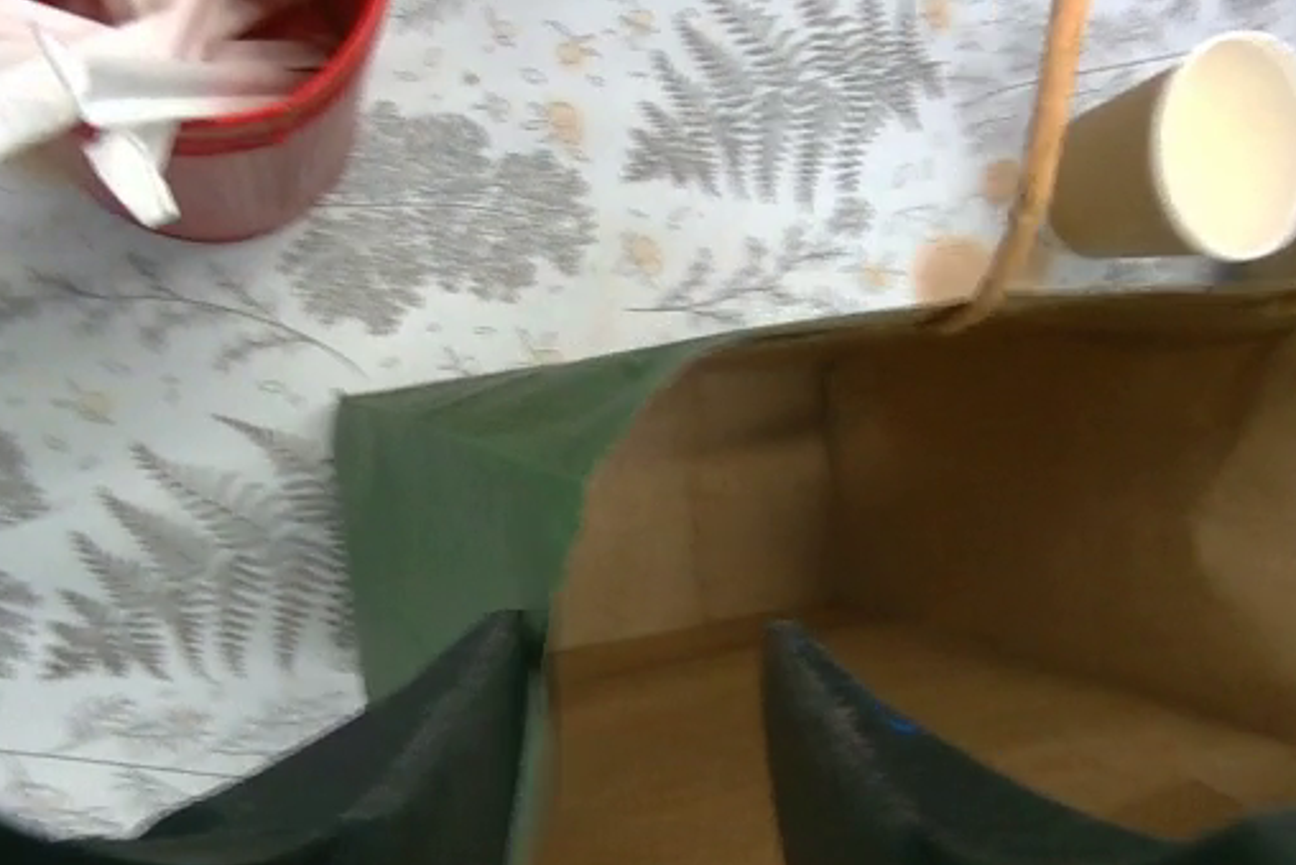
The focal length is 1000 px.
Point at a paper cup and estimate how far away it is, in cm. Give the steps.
Pixel: (1207, 159)
Opposite edges: (1188, 254), (1196, 50)
Size in the image = sqrt((1196 - 1188)**2 + (254 - 50)**2) = 204 px
Actual size ~ 7.7 cm
Distance = focal length * actual size / size in the image = 1000 * 7.7 / 204 = 37.7 cm
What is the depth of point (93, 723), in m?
0.359
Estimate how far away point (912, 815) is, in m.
0.076
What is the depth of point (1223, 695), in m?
0.253
